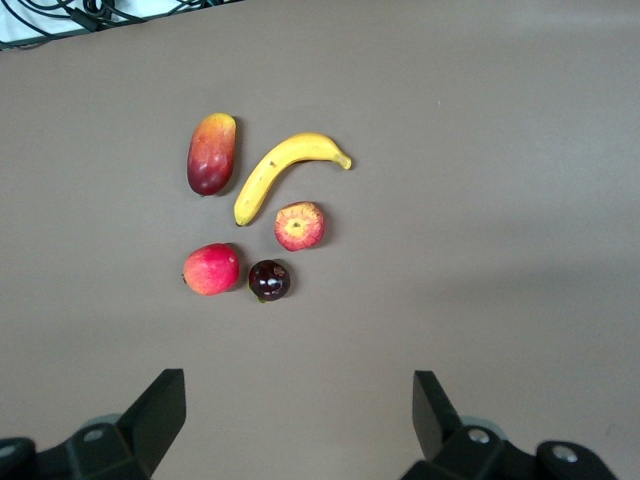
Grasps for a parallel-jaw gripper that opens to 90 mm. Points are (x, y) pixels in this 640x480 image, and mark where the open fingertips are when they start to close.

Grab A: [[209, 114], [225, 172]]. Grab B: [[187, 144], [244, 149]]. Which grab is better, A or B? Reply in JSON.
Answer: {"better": "B", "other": "finger_hits_object"}

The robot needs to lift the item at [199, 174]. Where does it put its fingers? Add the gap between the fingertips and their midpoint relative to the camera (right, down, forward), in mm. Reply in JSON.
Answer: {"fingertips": [[186, 148], [243, 152]], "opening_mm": 88, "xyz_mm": [-160, -139, 572]}

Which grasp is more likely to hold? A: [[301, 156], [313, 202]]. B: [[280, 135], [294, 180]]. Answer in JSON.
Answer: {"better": "B", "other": "finger_hits_object"}

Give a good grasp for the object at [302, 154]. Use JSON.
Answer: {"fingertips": [[267, 140], [291, 189]]}

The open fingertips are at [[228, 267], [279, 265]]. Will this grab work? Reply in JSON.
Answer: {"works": false, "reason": "finger_hits_object"}

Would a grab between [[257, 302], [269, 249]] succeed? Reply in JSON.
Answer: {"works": true}

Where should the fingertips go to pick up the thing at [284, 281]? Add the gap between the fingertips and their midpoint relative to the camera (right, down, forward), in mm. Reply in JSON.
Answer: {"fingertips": [[257, 255], [286, 301]], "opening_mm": 81, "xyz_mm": [-77, 51, 578]}

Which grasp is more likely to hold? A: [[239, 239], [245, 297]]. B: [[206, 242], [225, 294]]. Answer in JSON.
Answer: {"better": "B", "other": "slips"}

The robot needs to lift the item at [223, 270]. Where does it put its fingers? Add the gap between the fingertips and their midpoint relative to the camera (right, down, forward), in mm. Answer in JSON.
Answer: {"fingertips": [[204, 240], [224, 297]], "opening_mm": 90, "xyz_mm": [-161, 37, 575]}

